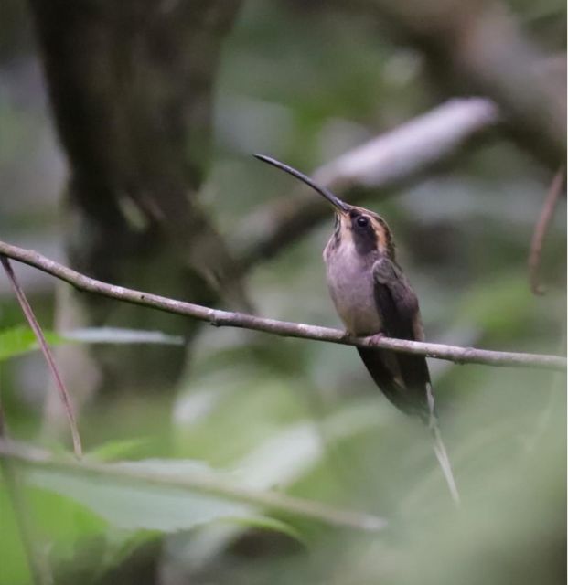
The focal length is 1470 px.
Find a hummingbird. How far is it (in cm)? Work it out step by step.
Location: (378, 308)
Opposite edges: (271, 157), (457, 503)
Apparent span = sqrt((457 - 271)^2 + (503 - 157)^2) = 393 px
True span ≈ 13.5 cm
Distance from the camera = focal length * true span / apparent span = 1470 * 13.5 / 393 = 50.5 cm
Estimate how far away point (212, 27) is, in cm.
67.6
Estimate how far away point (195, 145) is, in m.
0.682
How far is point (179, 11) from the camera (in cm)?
67.0
